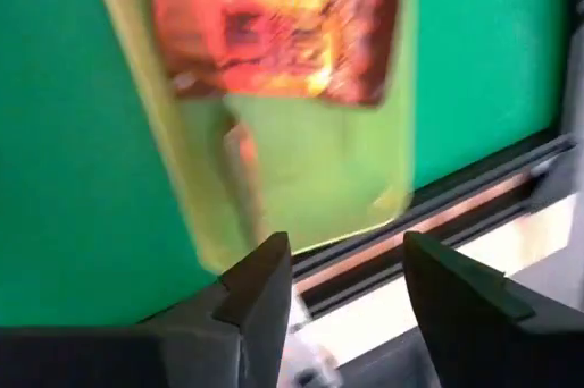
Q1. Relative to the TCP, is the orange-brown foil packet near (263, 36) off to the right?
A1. No

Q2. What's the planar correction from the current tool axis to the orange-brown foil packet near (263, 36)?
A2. It's 3.8 centimetres to the left and 6.1 centimetres up in the gripper's frame.

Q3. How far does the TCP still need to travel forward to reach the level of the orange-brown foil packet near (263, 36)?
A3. The orange-brown foil packet near (263, 36): 10.7 centimetres.

